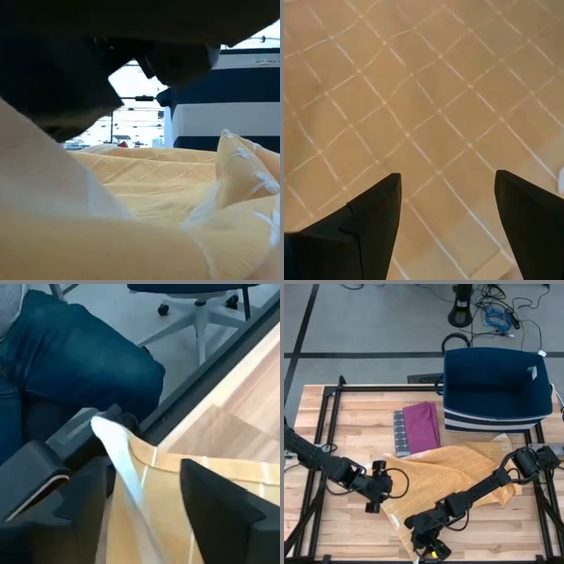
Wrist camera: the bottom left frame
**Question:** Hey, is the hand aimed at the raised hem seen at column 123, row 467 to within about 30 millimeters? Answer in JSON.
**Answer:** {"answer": true}

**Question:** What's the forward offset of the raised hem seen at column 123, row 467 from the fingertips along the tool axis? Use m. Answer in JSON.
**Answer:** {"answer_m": 0.009}

